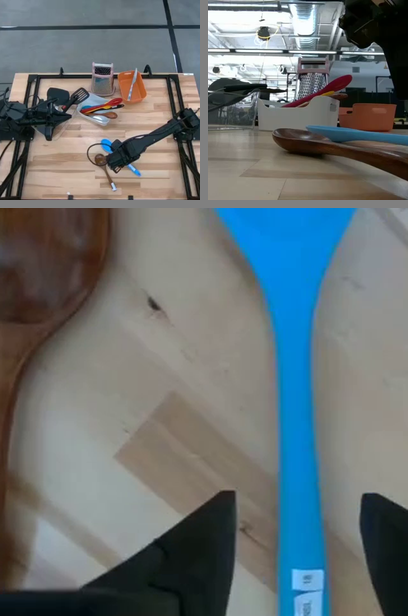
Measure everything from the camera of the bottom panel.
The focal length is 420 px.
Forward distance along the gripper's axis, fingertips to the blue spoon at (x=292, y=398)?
42 millimetres
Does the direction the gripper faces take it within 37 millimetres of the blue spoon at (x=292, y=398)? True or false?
True
